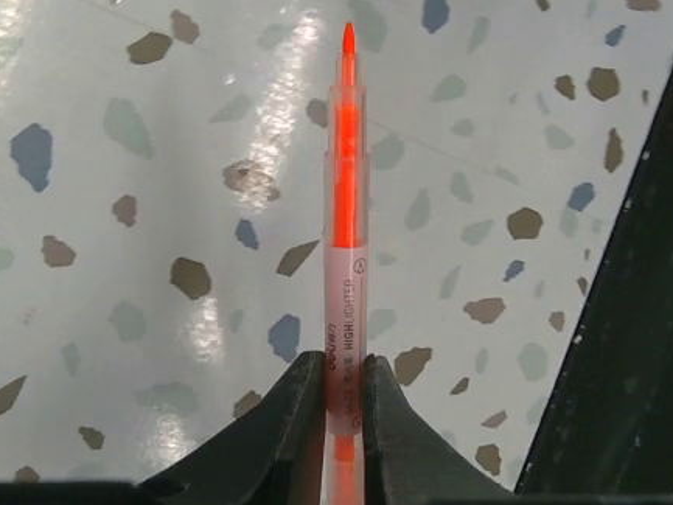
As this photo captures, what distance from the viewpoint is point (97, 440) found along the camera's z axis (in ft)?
0.69

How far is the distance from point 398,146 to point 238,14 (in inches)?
2.87

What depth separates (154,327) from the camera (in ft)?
0.69

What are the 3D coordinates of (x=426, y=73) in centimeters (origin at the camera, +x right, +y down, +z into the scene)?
(3.4, -6.7, 22.8)

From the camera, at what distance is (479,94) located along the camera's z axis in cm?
23.8

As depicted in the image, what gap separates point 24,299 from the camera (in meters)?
0.20

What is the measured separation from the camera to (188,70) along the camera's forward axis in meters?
0.20

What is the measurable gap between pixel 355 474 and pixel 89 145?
0.13 meters

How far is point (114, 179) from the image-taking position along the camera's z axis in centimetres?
19.7

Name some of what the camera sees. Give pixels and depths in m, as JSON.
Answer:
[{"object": "pink-orange highlighter", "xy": [344, 198], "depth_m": 0.128}]

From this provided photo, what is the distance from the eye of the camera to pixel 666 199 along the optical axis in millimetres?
281

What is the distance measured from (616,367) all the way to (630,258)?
55 mm

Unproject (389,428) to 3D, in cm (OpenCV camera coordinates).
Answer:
(0.8, 2.7, 9.4)

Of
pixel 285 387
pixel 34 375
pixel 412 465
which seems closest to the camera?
pixel 412 465

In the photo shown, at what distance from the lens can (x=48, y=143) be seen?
18.9 cm

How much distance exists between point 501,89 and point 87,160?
0.16 m

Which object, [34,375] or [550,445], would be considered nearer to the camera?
[34,375]
